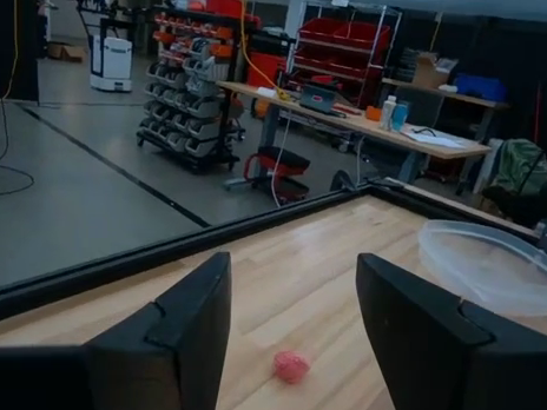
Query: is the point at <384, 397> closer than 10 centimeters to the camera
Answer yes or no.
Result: No.
